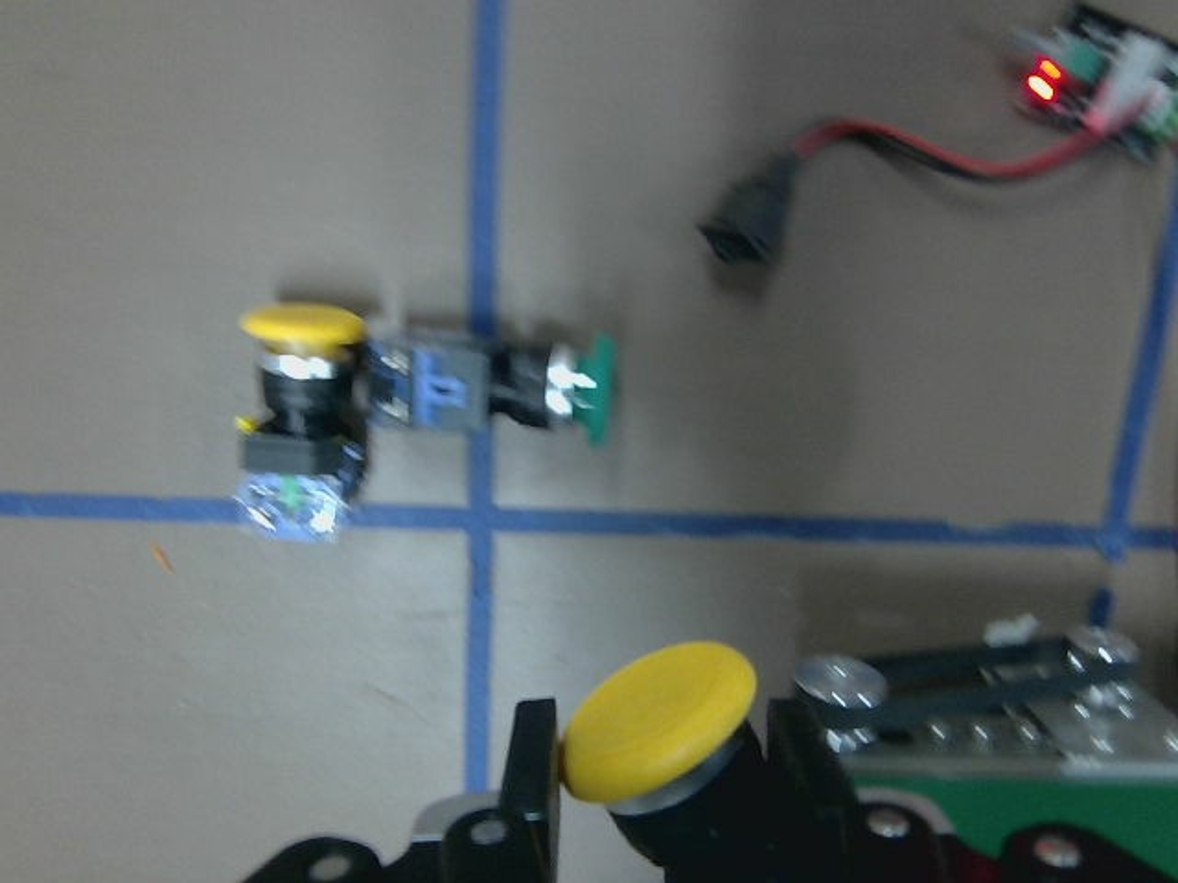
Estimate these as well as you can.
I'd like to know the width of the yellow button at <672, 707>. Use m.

0.036 m

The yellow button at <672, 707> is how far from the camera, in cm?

14.1 cm

